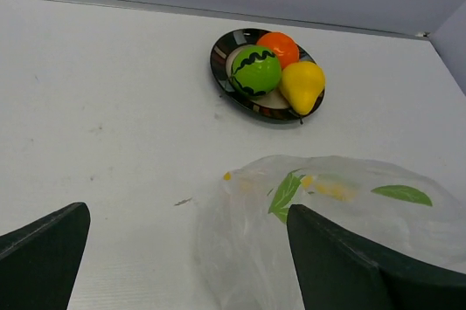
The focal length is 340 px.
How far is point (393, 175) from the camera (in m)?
0.589
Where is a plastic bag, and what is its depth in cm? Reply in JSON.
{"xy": [392, 205], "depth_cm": 56.0}
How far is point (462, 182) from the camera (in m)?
0.616
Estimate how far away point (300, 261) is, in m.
0.132
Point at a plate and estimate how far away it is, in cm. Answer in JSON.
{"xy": [271, 106], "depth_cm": 58.5}
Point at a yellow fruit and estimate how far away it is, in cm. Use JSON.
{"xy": [302, 83], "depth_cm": 55.9}
